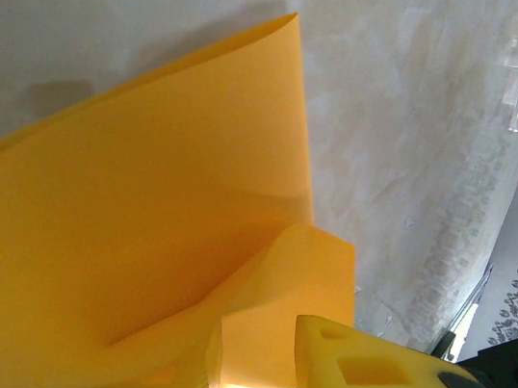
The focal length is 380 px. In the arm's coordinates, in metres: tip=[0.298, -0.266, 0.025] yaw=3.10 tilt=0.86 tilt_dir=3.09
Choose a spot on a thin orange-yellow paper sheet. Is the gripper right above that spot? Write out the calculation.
Thin orange-yellow paper sheet: at (123, 227)
Spot straight below the gripper: (243, 323)
Offset right in the image ≈ -0.026 m
Offset up in the image ≈ 0.039 m
Image right, in the arm's axes = (cos(yaw), sin(yaw)) = (cos(3.10), sin(3.10)) = (-0.999, 0.042)
Image up, in the arm's axes = (-sin(yaw), cos(yaw)) = (-0.042, -0.999)
Move = offset right × image right + offset up × image up = -0.026 × (-0.999, 0.042) + 0.039 × (-0.042, -0.999) = (0.024, -0.040) m
New position = tip + move = (0.298, -0.266) + (0.024, -0.040) = (0.322, -0.306) m
Distance to move = √(0.024² + (-0.040)²) = 0.047 m
Lined up (within 0.02 m)? 0.047 ≥ 0.02, so no
